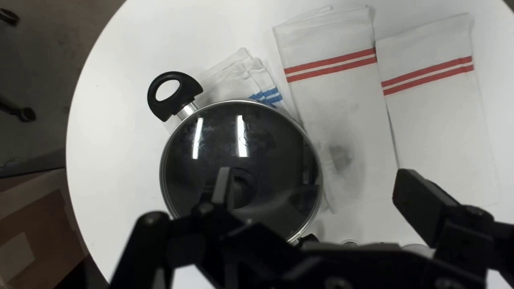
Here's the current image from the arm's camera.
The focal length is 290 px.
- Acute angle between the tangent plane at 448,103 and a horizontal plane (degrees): 1
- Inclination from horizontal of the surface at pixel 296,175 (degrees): 5
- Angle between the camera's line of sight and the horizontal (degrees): 75
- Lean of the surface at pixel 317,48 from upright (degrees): 88
